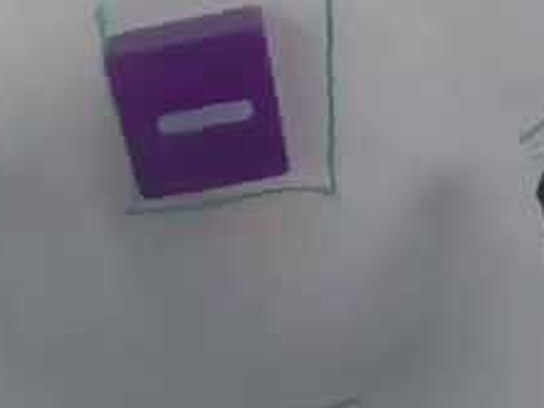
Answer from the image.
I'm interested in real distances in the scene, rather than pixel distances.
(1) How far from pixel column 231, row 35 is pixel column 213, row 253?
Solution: 0.056 meters.
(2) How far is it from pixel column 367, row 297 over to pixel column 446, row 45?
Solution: 0.061 meters.
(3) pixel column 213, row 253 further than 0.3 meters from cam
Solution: No.
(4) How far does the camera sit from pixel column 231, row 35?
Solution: 0.143 meters.
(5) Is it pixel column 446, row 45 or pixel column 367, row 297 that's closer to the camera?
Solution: Pixel column 446, row 45.
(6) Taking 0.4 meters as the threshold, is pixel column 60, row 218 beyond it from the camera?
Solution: No.
